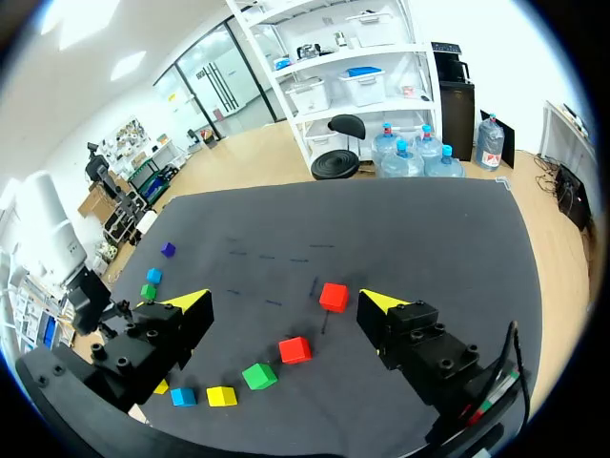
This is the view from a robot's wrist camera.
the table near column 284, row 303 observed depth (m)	0.30
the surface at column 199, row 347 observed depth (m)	0.28
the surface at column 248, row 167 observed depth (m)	2.55
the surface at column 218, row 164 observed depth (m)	3.10
